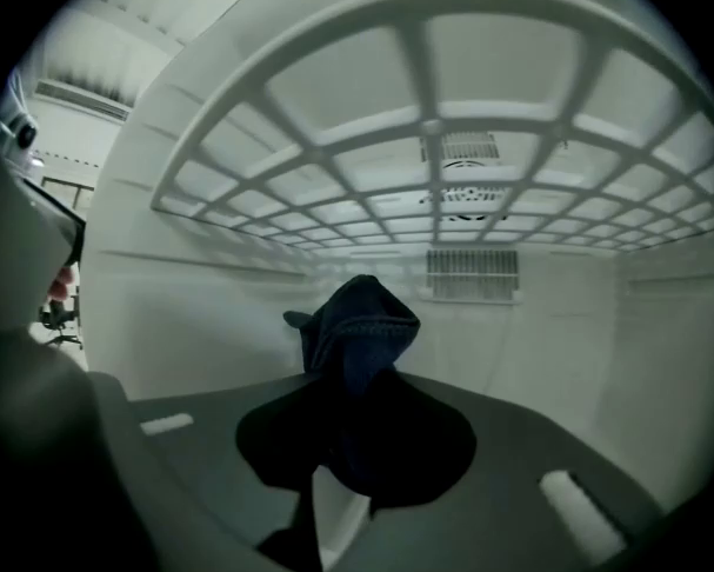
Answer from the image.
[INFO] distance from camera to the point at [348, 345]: 9.8 cm.
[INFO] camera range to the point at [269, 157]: 5.3 cm.
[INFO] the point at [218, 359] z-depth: 10.6 cm.
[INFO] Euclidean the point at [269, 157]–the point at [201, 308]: 10.7 cm.
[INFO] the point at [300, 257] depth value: 19.0 cm.
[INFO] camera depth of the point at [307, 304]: 20.0 cm.
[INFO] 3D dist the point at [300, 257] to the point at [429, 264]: 13.7 cm.
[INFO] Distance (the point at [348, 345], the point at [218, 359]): 9.9 cm.
